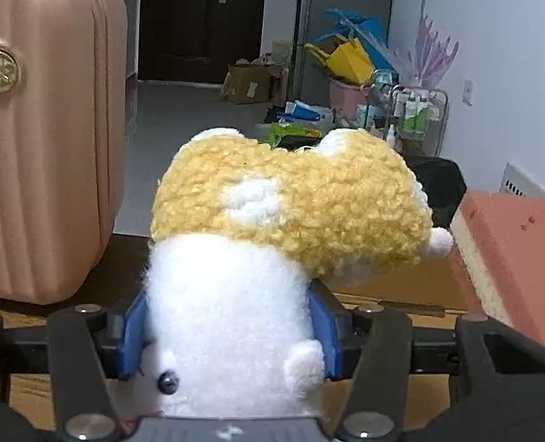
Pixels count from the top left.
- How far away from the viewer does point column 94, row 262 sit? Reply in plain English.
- 327 millimeters or so.
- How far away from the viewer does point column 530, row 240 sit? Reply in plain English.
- 171 millimeters or so.
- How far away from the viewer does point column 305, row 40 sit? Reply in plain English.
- 2638 millimeters or so.
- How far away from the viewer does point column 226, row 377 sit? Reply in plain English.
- 114 millimeters or so.
